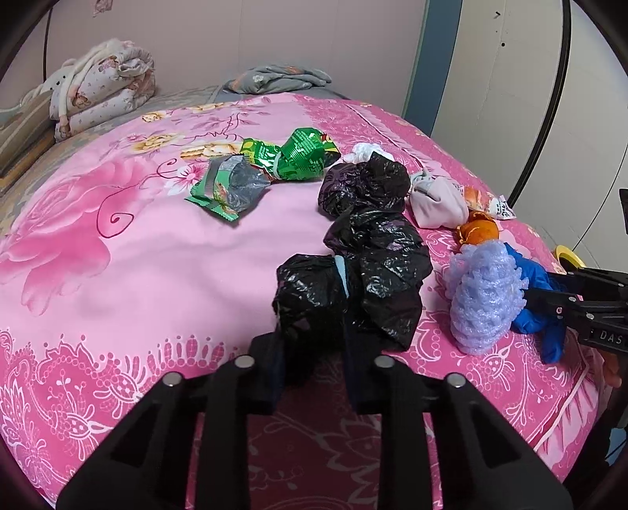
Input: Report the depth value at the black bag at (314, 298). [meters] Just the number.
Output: 0.095
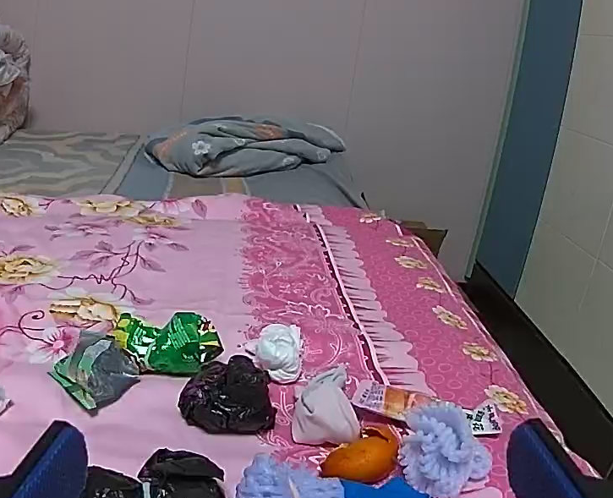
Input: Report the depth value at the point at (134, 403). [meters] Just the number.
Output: 0.414
